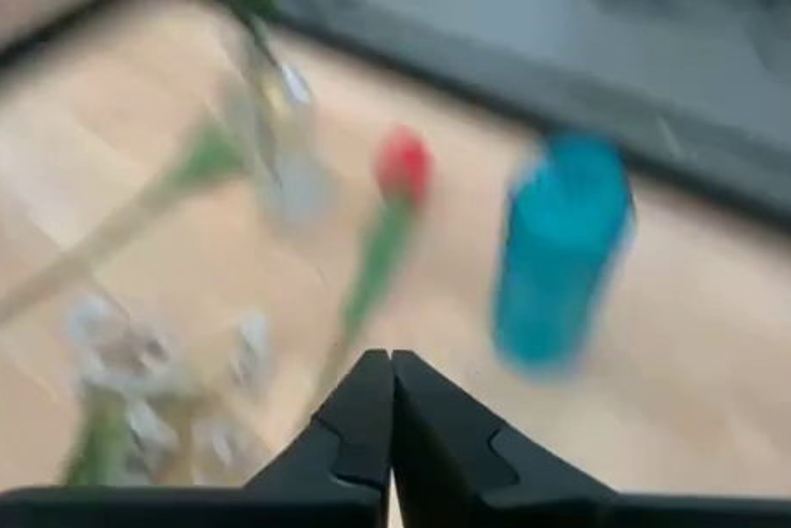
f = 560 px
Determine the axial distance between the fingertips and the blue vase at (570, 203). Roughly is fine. 13 cm.
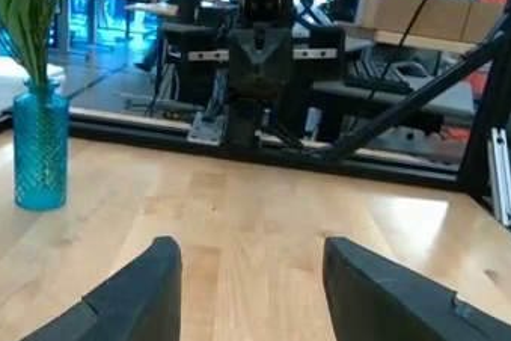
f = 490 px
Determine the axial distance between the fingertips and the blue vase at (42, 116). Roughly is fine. 38 cm.
